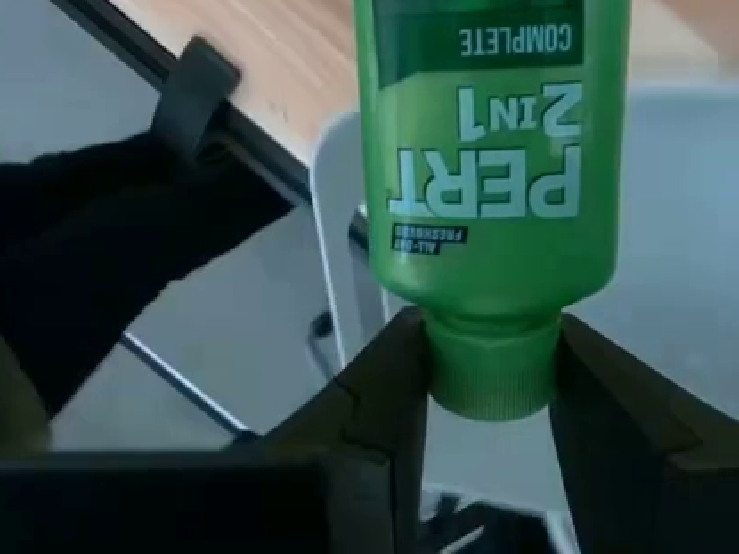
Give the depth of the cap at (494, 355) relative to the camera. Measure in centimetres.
8.5 cm.
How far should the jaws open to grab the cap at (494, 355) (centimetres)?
1.8 cm.
